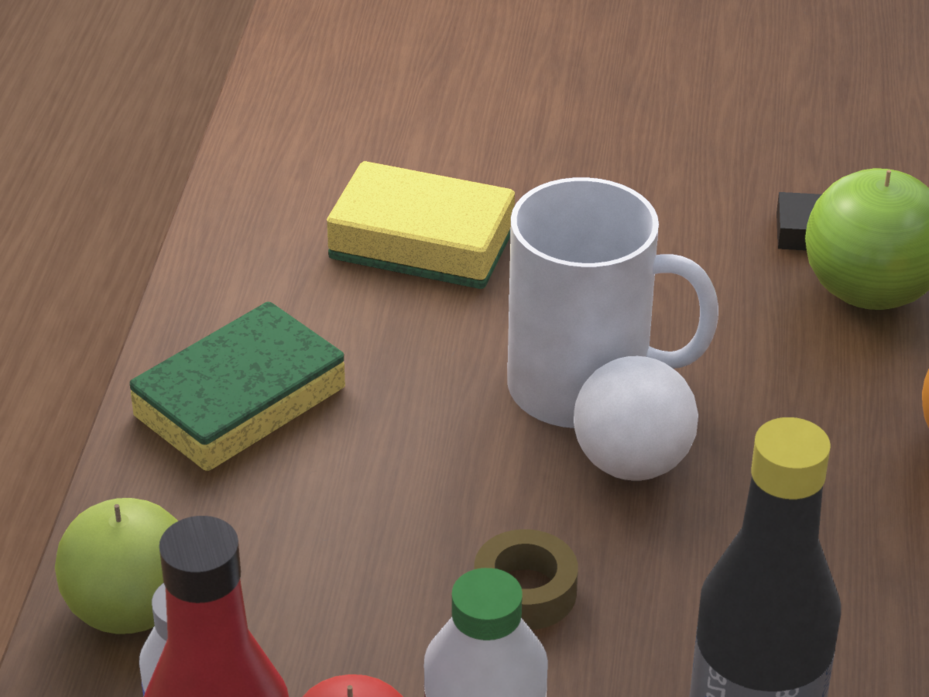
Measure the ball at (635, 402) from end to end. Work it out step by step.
Real span: about 6.6 cm
Edges: (635, 356), (635, 480)
Span in the image = 480 - 356 = 124 px
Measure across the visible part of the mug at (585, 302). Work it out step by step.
Real span: about 11.3 cm
Edges: (509, 301), (718, 305)
Span in the image = sqrt((718 - 509)^2 + (305 - 301)^2) = 209 px
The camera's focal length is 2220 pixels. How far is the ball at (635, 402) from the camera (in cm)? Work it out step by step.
Depth = focal length * real span / span in the image = 2220 * 6.6 / 124 = 118.2 cm
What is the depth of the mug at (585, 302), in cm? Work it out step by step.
Depth = focal length * real span / span in the image = 2220 * 11.3 / 209 = 120.0 cm
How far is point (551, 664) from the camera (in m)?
1.104
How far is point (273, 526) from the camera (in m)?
1.176
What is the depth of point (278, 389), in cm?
122.0
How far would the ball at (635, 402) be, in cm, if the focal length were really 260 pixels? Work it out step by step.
Depth = focal length * real span / span in the image = 260 * 6.6 / 124 = 13.8 cm
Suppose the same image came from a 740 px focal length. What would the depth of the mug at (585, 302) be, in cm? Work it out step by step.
Depth = focal length * real span / span in the image = 740 * 11.3 / 209 = 40.0 cm
